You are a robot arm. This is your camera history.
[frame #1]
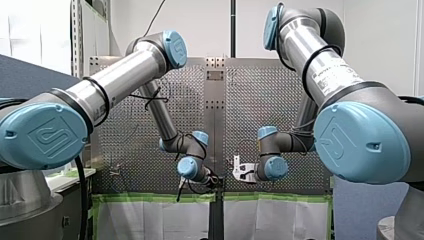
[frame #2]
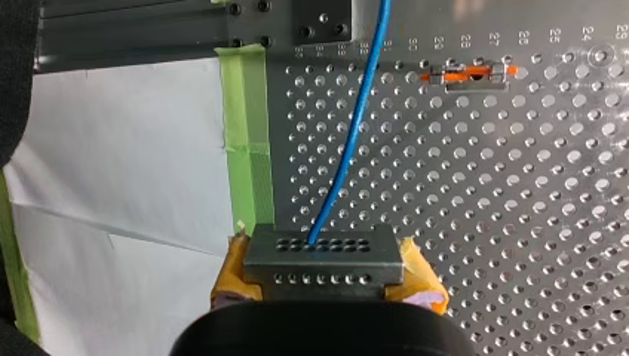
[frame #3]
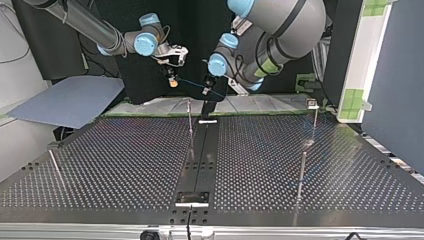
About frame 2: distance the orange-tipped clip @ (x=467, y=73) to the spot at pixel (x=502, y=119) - 4.4cm
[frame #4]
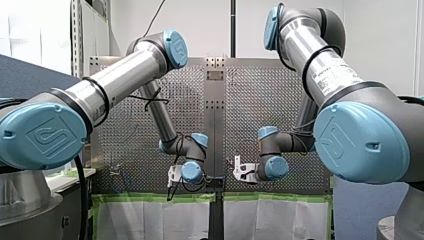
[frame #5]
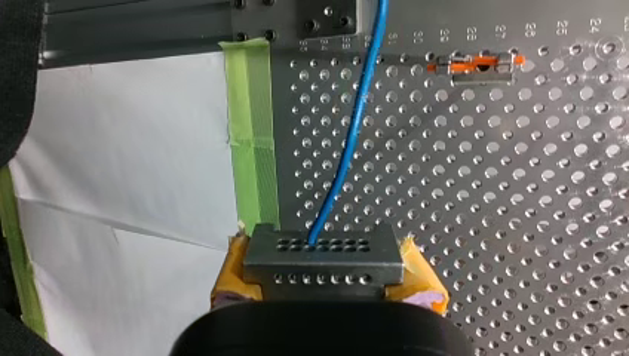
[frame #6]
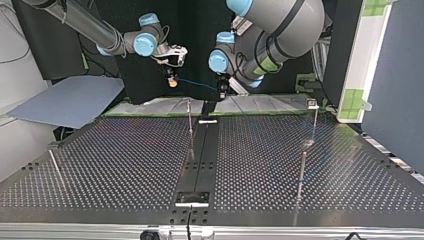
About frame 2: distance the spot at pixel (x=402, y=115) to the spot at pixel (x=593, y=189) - 15.0cm
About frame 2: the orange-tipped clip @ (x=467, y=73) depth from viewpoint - 34.3cm
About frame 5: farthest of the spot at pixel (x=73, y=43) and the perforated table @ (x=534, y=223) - The spot at pixel (x=73, y=43)
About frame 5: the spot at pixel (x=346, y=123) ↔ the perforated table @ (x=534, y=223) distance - 17.3cm
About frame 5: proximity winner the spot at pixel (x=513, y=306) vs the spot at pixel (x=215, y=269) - The spot at pixel (x=513, y=306)
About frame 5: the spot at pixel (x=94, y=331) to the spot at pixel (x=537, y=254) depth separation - 29.7cm
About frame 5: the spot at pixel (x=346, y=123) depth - 39.6cm
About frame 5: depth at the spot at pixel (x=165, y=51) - 46.2cm
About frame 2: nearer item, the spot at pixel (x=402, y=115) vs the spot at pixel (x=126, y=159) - The spot at pixel (x=402, y=115)
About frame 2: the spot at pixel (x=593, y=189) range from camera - 32.8cm
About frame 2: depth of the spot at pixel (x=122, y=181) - 52.9cm
